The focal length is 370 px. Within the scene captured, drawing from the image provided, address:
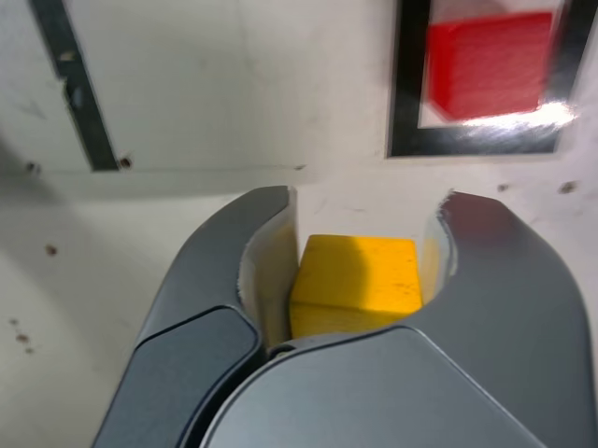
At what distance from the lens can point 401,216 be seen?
0.783ft

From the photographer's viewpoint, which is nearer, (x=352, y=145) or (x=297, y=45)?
(x=297, y=45)

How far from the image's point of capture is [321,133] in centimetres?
21.4

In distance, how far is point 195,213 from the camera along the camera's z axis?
0.248 meters

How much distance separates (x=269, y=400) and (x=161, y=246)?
231 mm

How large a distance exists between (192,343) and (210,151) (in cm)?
17.4

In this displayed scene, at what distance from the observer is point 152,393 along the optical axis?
0.199 feet

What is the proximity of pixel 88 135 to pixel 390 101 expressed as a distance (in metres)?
0.183

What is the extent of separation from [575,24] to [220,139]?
0.193 m

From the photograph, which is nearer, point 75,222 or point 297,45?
point 297,45

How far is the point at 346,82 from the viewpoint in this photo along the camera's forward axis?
19.9 cm

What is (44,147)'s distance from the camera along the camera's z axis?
0.758ft

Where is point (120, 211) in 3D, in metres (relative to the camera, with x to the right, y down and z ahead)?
(-0.122, -0.009, 0.252)

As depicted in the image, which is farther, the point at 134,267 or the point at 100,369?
the point at 100,369

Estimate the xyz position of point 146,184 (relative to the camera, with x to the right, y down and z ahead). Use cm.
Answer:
(-9.9, -2.6, 23.9)

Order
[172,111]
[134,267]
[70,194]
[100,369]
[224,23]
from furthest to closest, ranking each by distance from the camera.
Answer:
1. [100,369]
2. [134,267]
3. [70,194]
4. [172,111]
5. [224,23]

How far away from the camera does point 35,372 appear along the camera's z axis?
35.5cm

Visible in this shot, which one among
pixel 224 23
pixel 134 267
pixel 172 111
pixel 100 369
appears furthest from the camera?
pixel 100 369

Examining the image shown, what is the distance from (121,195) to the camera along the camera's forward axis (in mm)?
245

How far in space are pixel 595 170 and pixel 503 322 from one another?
0.216 metres

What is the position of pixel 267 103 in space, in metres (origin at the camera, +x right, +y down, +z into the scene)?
(-0.016, -0.069, 0.207)

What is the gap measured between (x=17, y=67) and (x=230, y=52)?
12.5 centimetres

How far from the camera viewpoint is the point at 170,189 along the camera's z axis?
0.789 feet
